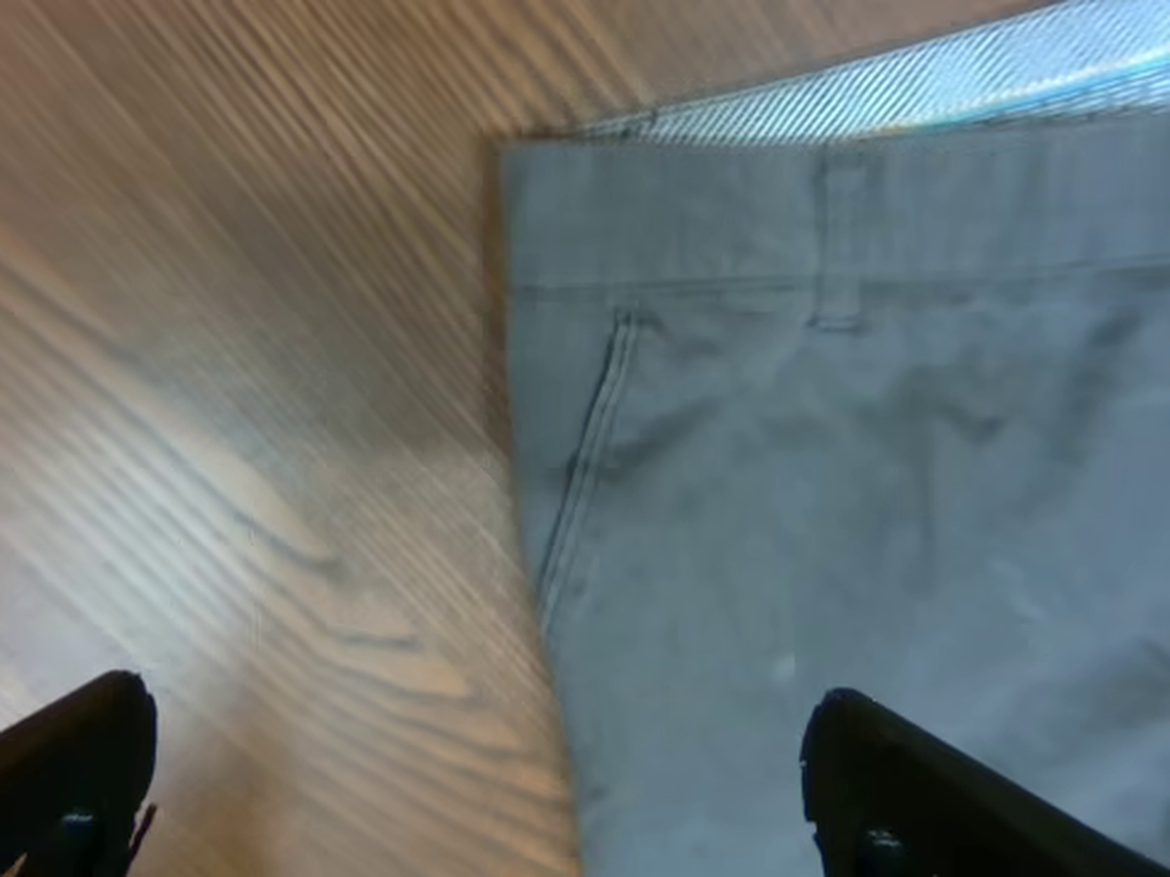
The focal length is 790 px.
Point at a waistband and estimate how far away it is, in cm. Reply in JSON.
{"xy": [1059, 196], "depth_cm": 22.2}
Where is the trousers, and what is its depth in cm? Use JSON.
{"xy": [886, 349], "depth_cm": 23.6}
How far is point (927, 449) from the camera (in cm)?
24.5
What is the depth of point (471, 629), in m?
0.27
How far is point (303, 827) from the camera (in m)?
0.29
